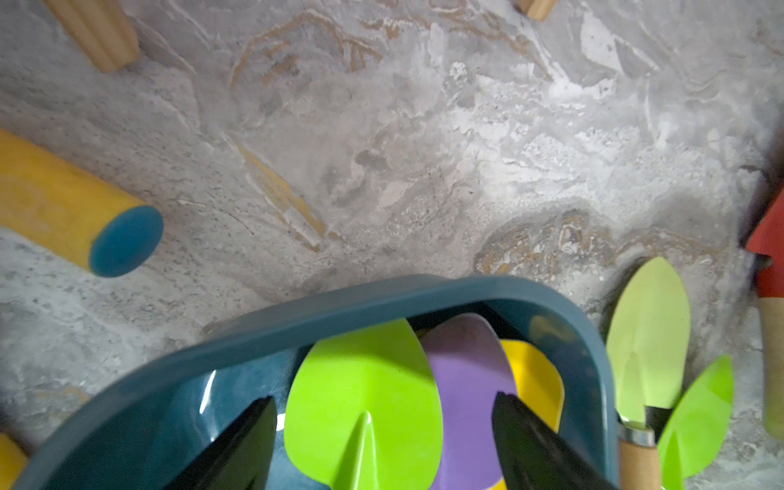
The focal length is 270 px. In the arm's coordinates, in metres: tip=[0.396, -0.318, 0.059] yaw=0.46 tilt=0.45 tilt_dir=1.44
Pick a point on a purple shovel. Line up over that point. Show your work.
Purple shovel: at (466, 356)
Spot straight below the gripper: (374, 378)
Offset right in the picture ≈ 0.036 m
Offset up in the picture ≈ 0.009 m
Picture right, in the arm's axes = (cos(yaw), sin(yaw)) = (cos(0.46), sin(0.46)) = (0.896, 0.444)
Picture up, in the arm's axes = (-sin(yaw), cos(yaw)) = (-0.444, 0.896)
Move = offset right × picture right + offset up × picture up = 0.036 × (0.896, 0.444) + 0.009 × (-0.444, 0.896) = (0.028, 0.024) m
New position = tip + move = (0.396, -0.318) + (0.028, 0.024) = (0.424, -0.294) m
Length of the move = √(0.028² + 0.024²) = 0.037 m
Lined up before the move (within 0.02 m)? 0.037 ≥ 0.02, so no
